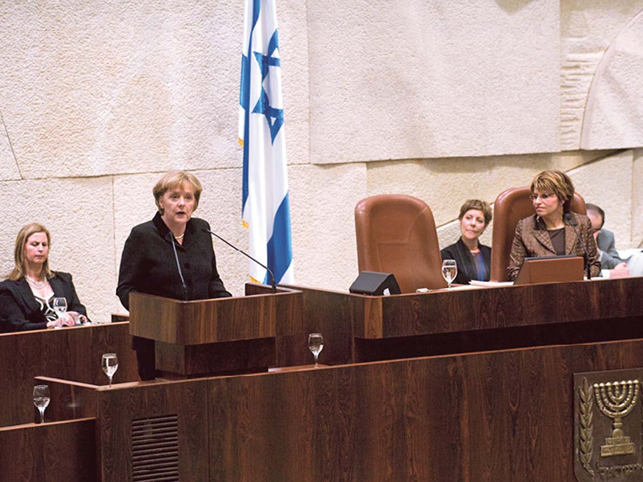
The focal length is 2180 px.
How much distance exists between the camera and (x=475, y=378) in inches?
323

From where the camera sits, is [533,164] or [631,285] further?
[533,164]

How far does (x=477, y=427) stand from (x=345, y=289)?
5.79m

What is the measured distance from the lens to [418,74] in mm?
14181

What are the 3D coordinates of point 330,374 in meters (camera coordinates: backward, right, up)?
(-7.77, 0.03, -0.48)

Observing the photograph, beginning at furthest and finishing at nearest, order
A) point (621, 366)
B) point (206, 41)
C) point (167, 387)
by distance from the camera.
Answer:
point (206, 41) > point (621, 366) > point (167, 387)

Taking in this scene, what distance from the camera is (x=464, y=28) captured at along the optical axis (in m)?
14.4

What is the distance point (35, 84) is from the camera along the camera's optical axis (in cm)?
1197

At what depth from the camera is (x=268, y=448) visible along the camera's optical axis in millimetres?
7547

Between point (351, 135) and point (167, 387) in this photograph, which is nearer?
point (167, 387)

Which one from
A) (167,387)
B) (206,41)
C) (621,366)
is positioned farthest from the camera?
(206,41)

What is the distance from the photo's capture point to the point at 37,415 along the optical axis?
7733 millimetres

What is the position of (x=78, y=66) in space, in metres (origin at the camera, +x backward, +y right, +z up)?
(-12.19, -1.35, 0.98)

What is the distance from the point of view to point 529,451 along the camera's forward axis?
8.31 m

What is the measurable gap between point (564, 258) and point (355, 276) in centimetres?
516

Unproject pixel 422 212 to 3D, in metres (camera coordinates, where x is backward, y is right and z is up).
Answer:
(-11.05, 0.51, 0.14)

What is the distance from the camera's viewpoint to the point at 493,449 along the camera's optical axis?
8.23 meters

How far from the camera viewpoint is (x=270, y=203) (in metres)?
12.5

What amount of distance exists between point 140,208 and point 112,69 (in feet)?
2.77

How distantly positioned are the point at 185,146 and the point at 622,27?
404 cm

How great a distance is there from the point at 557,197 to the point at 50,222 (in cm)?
304

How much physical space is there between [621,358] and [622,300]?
0.41m
